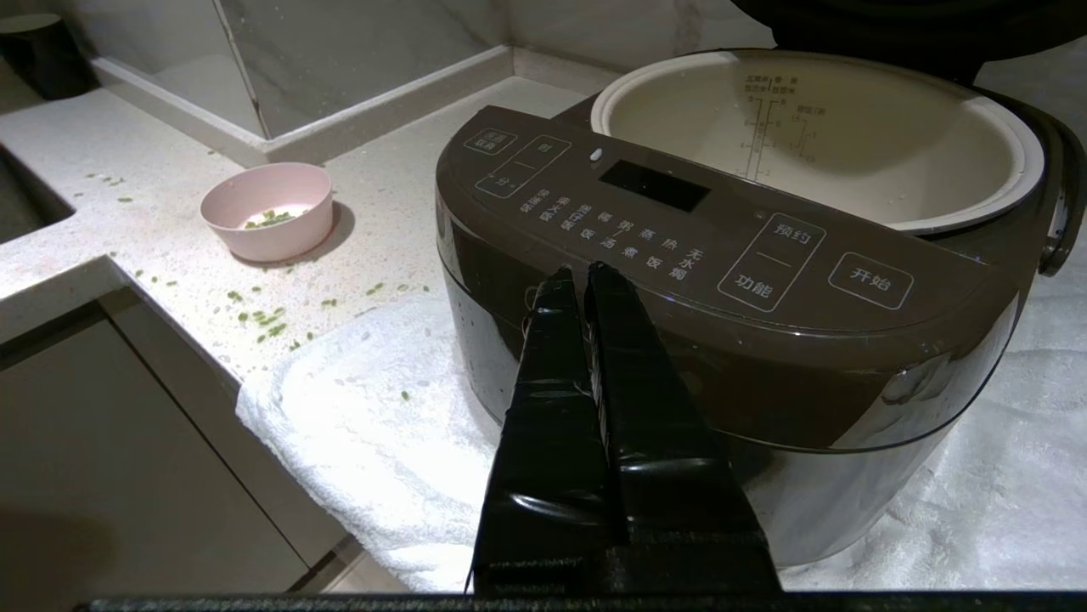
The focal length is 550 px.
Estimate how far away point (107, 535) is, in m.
0.68
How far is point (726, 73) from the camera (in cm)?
39.3
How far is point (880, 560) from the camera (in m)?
0.29
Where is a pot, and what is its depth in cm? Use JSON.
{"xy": [832, 136], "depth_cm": 40.2}
